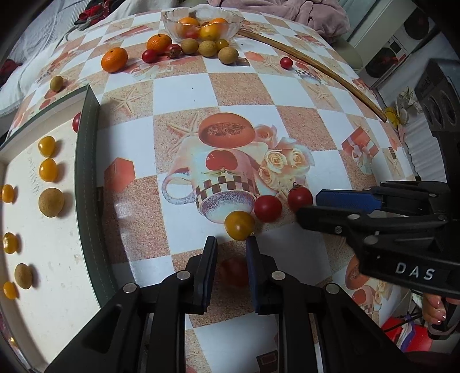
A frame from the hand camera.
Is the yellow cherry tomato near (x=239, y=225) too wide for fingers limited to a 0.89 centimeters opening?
Yes.
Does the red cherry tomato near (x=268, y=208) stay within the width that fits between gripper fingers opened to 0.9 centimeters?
No.
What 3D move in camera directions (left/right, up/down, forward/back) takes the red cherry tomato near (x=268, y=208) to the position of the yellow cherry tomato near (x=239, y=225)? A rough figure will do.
2 centimeters to the left / 1 centimeter down / 1 centimeter back.
